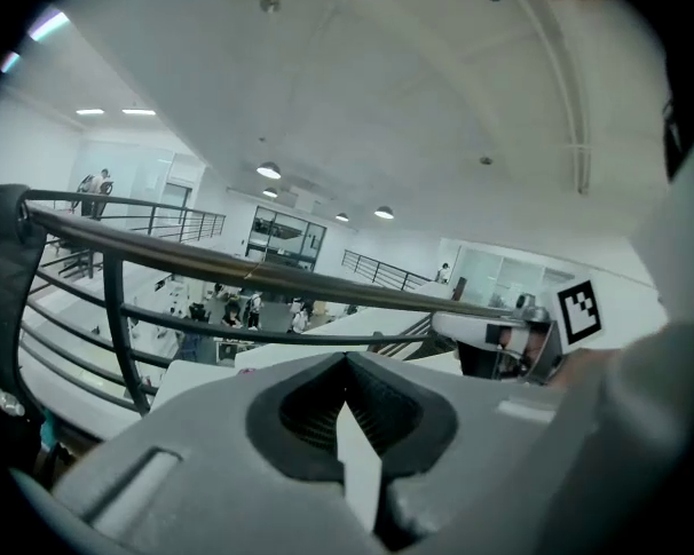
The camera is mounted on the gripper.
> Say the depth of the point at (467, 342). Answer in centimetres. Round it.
Roughly 15 centimetres.
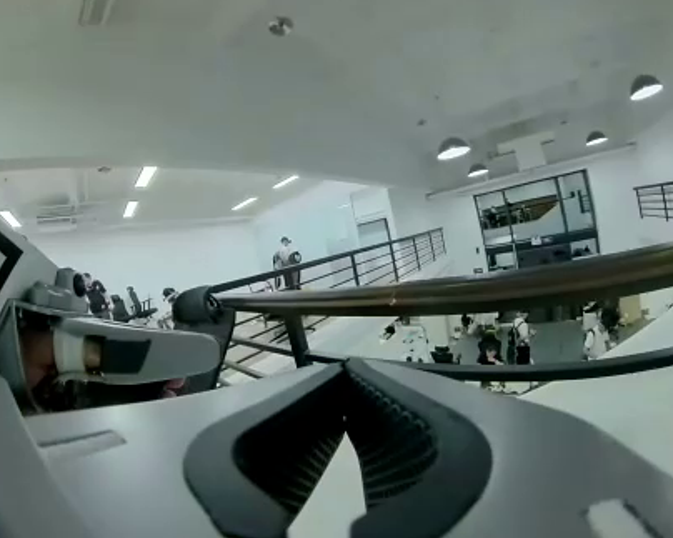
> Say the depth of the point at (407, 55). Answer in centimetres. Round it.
Roughly 249 centimetres.
